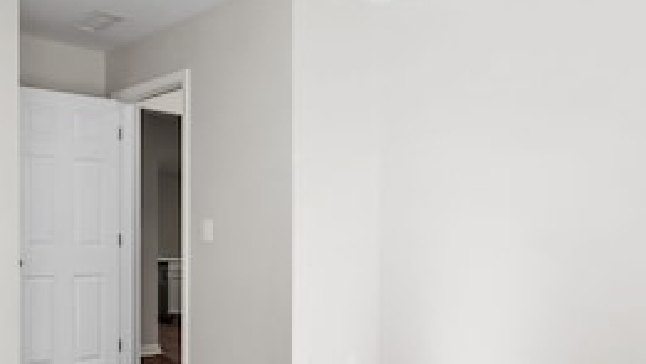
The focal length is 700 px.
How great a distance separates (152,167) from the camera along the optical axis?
25.7ft

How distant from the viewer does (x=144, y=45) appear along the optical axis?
4.91 metres

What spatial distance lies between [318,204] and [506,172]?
39.2 inches

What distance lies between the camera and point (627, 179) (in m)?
3.36

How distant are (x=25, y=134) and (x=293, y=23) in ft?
6.59

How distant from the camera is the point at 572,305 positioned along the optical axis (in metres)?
3.46

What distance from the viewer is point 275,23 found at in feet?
13.0

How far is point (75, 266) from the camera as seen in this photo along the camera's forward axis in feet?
15.6

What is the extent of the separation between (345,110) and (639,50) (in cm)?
151

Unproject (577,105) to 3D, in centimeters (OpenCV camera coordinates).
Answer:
(119, -35, 355)

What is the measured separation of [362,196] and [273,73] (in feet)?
2.99

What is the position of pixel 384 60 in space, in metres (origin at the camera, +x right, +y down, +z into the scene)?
(0.35, -0.71, 4.41)

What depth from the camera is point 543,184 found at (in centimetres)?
363

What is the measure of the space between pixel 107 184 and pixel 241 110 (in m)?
1.46

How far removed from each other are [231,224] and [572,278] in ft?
6.08

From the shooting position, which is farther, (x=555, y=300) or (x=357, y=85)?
(x=357, y=85)

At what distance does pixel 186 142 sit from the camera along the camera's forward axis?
4.40 m

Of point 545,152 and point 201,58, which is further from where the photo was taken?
point 201,58

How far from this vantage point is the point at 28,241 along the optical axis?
14.8 feet

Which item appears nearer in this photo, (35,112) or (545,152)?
(545,152)

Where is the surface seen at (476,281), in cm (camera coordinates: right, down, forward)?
(81, 54, 383)
